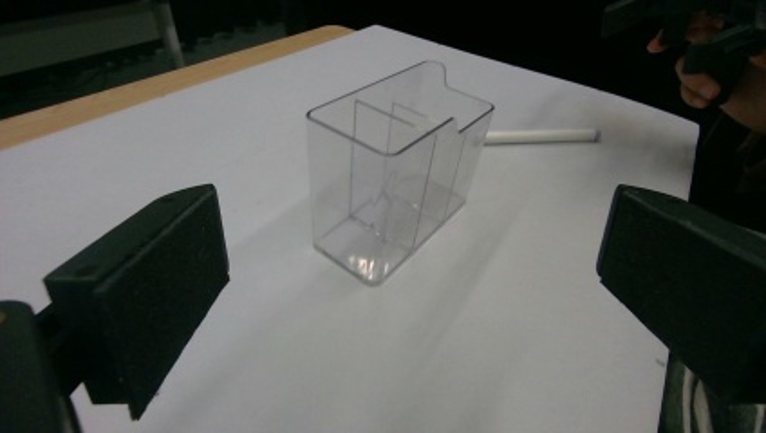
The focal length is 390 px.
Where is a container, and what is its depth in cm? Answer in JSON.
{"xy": [398, 134], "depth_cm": 25.1}
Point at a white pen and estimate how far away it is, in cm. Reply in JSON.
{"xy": [523, 136], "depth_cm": 40.4}
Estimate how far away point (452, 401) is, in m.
0.201
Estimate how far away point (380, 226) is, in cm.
22.5
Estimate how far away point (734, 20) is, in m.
0.297
